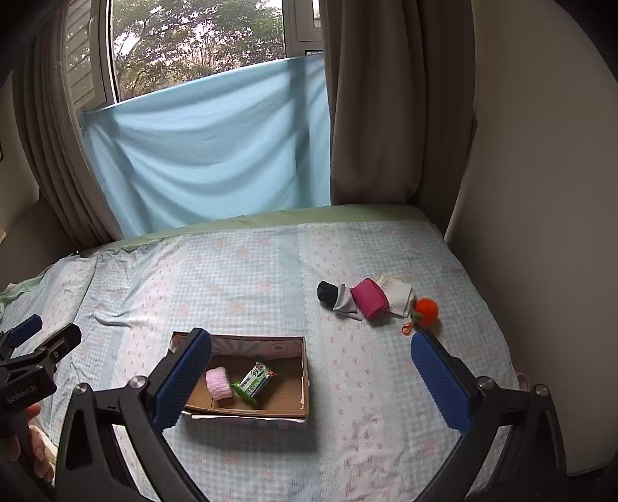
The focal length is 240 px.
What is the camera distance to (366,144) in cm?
78.7

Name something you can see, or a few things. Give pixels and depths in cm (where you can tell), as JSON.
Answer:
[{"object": "white cloth", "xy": [398, 293], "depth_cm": 62.1}, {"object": "orange plush keychain", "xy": [425, 311], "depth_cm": 53.5}, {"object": "green wipes pack", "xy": [256, 380], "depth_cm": 46.5}, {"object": "wall", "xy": [541, 192]}, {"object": "pink rolled cloth", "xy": [219, 382], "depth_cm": 46.2}, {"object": "open cardboard box", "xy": [304, 382], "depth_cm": 41.6}]

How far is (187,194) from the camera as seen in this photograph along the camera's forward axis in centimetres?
108.4

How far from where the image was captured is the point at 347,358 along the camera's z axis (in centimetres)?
53.6

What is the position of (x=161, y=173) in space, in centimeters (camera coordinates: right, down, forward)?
(-74.8, -46.4, 96.9)

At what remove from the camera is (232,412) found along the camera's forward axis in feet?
1.19

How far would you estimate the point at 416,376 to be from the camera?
48.0cm

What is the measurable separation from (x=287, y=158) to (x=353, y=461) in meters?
1.14

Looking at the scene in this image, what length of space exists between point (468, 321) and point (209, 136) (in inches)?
47.97

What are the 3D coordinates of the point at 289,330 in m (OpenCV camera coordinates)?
(-0.050, 0.170, 0.599)

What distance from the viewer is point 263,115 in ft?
2.84

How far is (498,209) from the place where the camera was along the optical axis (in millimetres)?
638

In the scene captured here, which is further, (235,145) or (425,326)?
(235,145)

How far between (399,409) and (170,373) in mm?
522

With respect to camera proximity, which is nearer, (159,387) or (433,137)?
(159,387)

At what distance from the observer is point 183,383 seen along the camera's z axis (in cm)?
8.0

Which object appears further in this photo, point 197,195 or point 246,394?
point 197,195

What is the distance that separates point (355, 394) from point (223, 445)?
32.5 centimetres
